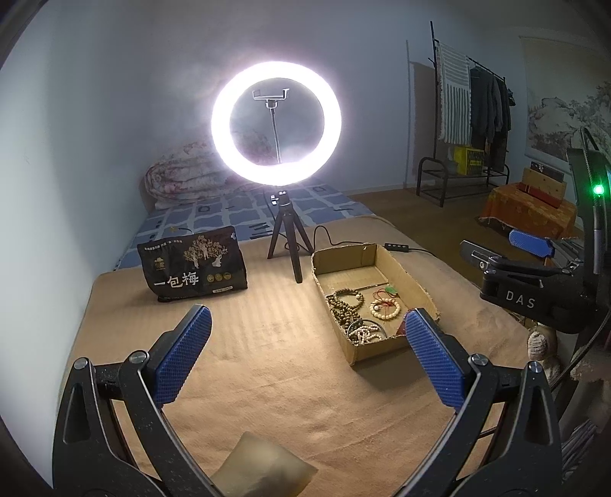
What's the camera depth reading for point [325, 179]? Reply in plain English. Answer: Measured from the camera, point [325, 179] is 188.9 cm away.
Please give distance of point [325, 179] from point [136, 94]. Reply in plain English. Answer: The real-world distance between point [325, 179] and point [136, 94] is approximately 155.0 cm.
What depth does the camera see point [387, 259] at? Reply in plain English. Answer: Point [387, 259] appears at a camera distance of 50.2 cm.
Tell me the distance from the camera to point [136, 94]. Reply in plain English. Answer: The image puts point [136, 94] at a depth of 86.6 cm.
Measure how far point [445, 259] and point [387, 259] are from each other. Reply in plain English. Answer: A straight line from point [445, 259] to point [387, 259] would be 86.1 cm long.
Check the photo: how much farther is point [470, 145] than point [445, 259]? Reply in plain English. Answer: The camera's distance to point [470, 145] is greater than its distance to point [445, 259] by 62.0 cm.
Which one is deeper in the image, point [154, 84] or point [351, 107]? Reply in plain English. Answer: Between point [351, 107] and point [154, 84], the object deeper in the scene is point [351, 107].
